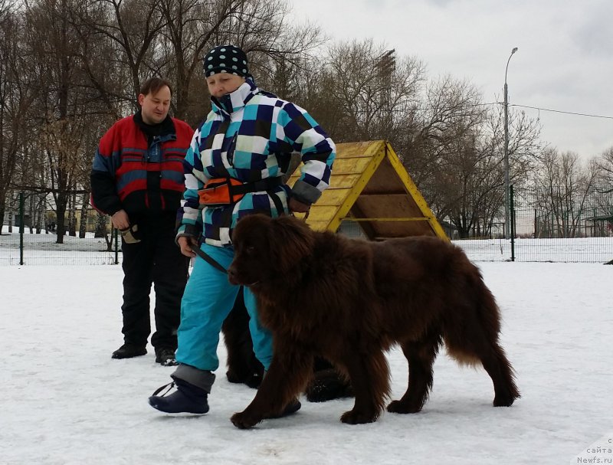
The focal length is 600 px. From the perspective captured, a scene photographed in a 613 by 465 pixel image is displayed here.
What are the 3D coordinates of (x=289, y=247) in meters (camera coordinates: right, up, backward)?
(-0.08, -0.07, -2.85)

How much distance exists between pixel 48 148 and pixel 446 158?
56.3 feet

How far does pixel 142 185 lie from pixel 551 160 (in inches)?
1726

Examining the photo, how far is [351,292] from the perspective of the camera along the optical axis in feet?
9.79

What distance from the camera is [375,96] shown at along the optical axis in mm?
27844

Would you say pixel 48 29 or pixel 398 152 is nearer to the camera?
pixel 48 29

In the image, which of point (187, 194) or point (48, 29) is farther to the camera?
point (48, 29)

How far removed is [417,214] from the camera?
22.7 ft

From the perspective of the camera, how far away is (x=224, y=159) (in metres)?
3.29

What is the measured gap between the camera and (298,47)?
72.2 ft

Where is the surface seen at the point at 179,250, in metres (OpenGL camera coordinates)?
(-1.03, -0.14, -4.87)

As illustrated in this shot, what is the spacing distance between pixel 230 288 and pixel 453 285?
1239mm

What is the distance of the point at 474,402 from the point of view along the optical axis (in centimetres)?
345

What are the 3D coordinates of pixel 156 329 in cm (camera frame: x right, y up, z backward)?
(-122, -78, -485)

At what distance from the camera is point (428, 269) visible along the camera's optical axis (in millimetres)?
3258

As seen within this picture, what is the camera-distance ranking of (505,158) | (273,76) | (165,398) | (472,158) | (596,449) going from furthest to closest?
(472,158), (505,158), (273,76), (165,398), (596,449)

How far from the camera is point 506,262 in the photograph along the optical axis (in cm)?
1745

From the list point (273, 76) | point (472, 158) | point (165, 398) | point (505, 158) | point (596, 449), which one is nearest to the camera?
point (596, 449)

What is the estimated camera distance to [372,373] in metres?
3.02

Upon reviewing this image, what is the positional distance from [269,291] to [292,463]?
32.4 inches

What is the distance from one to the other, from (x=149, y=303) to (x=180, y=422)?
6.96 ft

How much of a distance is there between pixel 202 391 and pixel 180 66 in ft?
60.9
